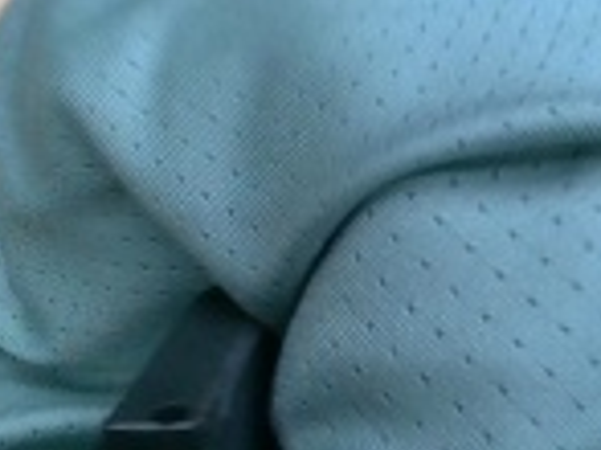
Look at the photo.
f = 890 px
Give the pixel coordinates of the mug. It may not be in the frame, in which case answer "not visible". not visible
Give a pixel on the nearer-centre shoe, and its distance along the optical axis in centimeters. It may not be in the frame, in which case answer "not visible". not visible
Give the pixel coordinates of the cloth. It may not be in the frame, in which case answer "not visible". x=435, y=108
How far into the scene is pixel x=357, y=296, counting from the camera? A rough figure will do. 8 centimetres
